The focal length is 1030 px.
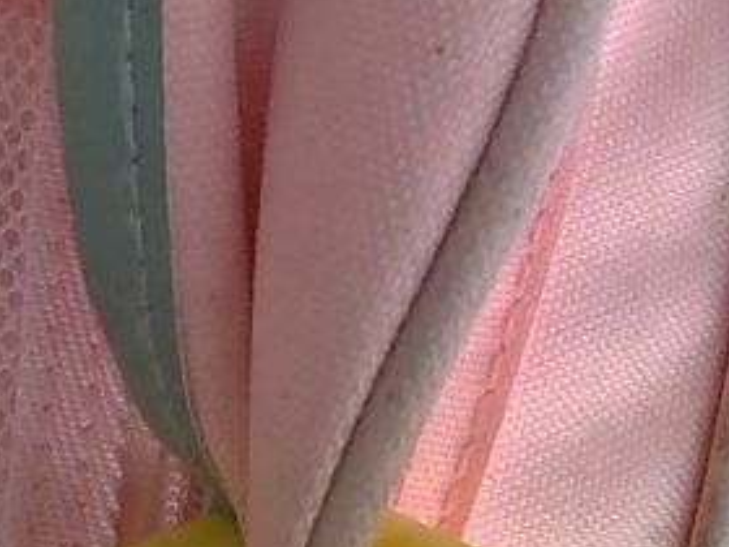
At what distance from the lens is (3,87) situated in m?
0.109

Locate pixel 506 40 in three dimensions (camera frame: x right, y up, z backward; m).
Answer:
(0.011, 0.018, -0.079)

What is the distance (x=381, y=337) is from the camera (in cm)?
7.4

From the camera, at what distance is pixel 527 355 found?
0.334 ft

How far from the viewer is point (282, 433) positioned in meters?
0.076

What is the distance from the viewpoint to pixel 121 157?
84 millimetres

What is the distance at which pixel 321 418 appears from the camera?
0.243ft

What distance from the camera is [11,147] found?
0.110m

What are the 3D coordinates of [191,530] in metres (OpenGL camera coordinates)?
(-0.015, -0.022, -0.087)

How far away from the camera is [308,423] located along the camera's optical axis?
75 mm

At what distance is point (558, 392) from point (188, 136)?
0.045 metres

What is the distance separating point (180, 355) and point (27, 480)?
0.037 meters

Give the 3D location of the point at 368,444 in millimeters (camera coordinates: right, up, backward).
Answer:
(0, -12, -73)

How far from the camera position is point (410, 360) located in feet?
0.243
